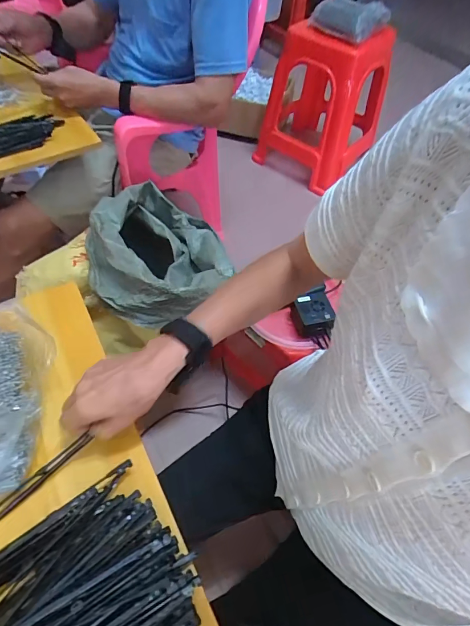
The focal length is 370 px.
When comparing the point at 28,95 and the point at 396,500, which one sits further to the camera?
the point at 28,95

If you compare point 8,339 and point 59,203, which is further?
point 59,203

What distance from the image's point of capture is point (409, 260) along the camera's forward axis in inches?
9.43

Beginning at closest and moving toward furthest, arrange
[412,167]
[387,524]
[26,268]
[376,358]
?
[412,167] → [376,358] → [387,524] → [26,268]

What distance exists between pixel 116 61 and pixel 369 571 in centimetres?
102.4

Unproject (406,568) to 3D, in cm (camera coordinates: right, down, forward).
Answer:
(13.5, 20.0, 28.9)

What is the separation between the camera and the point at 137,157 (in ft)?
2.808

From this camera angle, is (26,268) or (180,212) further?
(180,212)

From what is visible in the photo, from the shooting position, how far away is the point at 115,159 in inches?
33.96

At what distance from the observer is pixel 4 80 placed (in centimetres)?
80.7

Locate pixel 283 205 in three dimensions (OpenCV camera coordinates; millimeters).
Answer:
(288, -635, 2179)

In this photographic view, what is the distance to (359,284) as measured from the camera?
0.296 m

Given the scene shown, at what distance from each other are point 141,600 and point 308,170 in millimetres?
1511

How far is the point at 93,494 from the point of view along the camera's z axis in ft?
1.183

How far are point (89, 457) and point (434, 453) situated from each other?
0.339m

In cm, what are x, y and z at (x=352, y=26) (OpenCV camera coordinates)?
(35.7, -87.3, 112.3)

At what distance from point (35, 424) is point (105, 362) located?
0.105 m

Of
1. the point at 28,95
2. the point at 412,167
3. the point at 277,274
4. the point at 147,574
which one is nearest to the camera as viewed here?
the point at 412,167

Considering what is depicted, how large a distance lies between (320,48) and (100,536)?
1354mm

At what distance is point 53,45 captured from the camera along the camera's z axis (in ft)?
2.645

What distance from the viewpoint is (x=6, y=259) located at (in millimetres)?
825

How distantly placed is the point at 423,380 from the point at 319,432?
127mm

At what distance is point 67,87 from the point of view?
0.729m
